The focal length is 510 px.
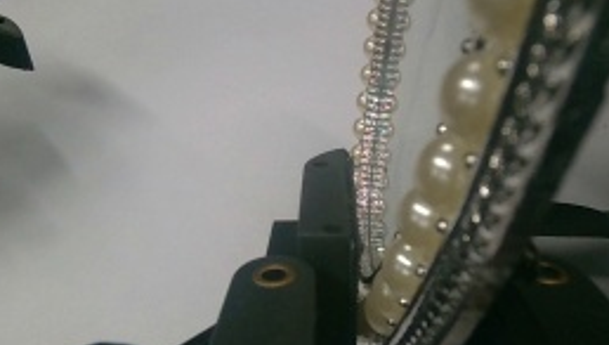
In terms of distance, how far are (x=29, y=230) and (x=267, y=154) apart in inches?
4.12

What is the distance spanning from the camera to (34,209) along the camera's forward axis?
22.6 centimetres

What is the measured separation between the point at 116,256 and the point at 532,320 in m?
0.163

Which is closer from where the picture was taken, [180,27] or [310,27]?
[310,27]

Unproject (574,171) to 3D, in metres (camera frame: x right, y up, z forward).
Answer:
(0.083, 0.000, 0.152)

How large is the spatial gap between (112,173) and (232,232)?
7.5 centimetres

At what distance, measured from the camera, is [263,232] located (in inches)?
6.94

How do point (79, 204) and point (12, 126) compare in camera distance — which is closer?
point (79, 204)

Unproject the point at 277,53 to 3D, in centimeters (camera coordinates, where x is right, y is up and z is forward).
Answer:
(-1.2, 5.6, 24.3)

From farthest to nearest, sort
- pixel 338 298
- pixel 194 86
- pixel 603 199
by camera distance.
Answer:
pixel 194 86 → pixel 603 199 → pixel 338 298

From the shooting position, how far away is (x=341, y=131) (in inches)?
7.72

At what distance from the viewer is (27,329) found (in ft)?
0.603

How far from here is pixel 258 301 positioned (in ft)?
0.216

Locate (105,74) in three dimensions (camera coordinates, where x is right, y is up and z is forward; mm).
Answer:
(-107, 53, 281)

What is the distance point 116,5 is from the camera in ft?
1.098

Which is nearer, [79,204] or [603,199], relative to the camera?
[603,199]

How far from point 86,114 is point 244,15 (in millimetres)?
95

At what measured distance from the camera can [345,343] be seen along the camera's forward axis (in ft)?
0.254

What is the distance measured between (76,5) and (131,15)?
0.062 meters

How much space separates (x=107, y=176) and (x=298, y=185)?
0.299 ft

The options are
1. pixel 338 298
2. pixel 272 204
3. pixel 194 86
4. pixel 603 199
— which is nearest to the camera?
pixel 338 298

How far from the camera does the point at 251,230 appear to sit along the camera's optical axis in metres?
0.179

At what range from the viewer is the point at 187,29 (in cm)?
28.6
